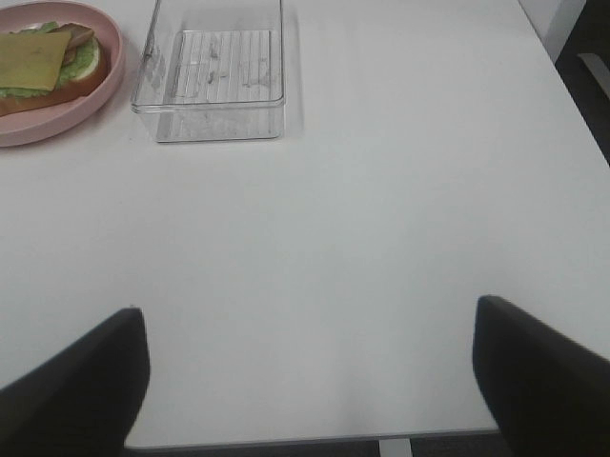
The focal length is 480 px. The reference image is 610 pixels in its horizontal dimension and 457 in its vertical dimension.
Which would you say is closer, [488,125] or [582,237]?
[582,237]

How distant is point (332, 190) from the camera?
0.409m

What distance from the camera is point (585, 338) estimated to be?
33.2cm

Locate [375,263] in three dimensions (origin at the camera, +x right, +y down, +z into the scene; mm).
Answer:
(54, 41, 368)

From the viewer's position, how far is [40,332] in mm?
343

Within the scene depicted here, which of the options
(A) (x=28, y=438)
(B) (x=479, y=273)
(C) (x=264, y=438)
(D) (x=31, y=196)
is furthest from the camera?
(D) (x=31, y=196)

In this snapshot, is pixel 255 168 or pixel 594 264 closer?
pixel 594 264

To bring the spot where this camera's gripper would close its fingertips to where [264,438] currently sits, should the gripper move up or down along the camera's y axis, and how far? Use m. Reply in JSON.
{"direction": "down", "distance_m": 0.111}

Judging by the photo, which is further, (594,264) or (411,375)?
(594,264)

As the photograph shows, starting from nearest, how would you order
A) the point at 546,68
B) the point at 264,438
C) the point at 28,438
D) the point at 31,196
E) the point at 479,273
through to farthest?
the point at 28,438 < the point at 264,438 < the point at 479,273 < the point at 31,196 < the point at 546,68

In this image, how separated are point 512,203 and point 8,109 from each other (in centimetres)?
46.9

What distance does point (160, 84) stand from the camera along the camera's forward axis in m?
0.495

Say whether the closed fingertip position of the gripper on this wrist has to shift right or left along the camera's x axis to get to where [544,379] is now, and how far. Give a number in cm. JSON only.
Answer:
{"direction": "right", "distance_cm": 4.5}

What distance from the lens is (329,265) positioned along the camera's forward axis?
0.368 meters

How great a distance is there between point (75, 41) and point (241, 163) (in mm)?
221

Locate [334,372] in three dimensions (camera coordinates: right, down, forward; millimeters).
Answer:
(19, 109, 322)

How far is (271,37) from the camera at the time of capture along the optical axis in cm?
53.4

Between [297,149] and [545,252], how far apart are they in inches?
8.71

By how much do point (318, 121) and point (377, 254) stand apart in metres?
0.153

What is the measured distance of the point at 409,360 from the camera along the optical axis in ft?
1.068

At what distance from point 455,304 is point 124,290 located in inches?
9.64

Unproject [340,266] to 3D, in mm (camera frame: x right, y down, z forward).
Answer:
(27, 43, 367)

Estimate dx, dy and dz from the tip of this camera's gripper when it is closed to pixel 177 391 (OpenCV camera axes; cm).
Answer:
(-8.4, 8.9, 19.7)

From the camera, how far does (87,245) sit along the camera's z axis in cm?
38.4

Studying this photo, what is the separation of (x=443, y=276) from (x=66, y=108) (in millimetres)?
384

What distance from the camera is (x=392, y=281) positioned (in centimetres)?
35.9

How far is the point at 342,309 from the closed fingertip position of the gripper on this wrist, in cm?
23.2
